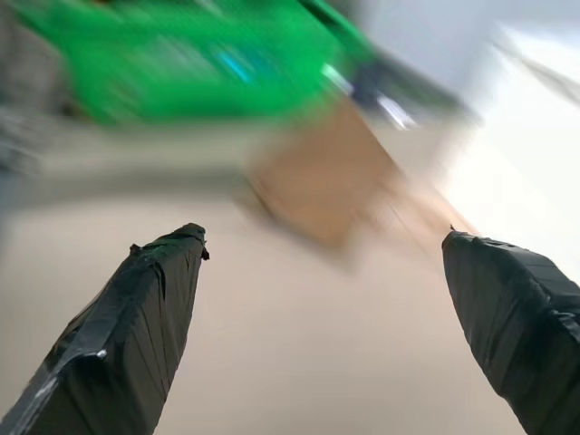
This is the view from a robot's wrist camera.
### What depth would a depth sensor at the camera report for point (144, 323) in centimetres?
approx. 6.3 cm

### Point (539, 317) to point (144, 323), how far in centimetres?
approx. 6.9 cm

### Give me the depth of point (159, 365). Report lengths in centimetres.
approx. 6.9 cm

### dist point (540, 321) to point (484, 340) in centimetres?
approx. 1.9 cm

